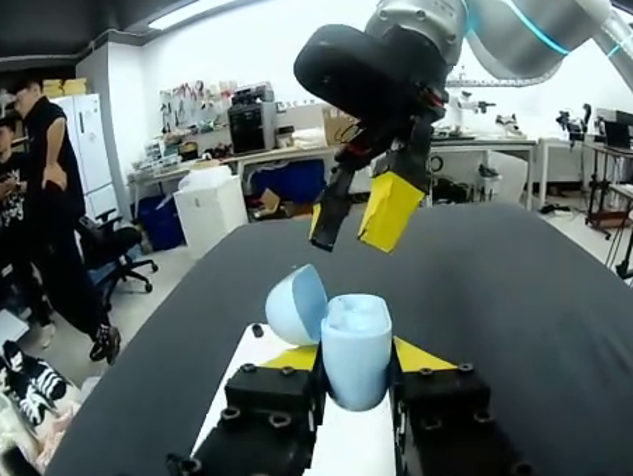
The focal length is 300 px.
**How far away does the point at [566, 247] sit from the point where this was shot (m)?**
~0.363m.

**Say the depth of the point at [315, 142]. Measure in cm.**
~244.9cm.

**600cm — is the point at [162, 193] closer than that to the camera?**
Yep.

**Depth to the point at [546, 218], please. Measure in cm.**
~217.5cm.

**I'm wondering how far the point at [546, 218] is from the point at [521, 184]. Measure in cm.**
~42.8cm.

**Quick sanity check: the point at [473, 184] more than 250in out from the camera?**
Nope.

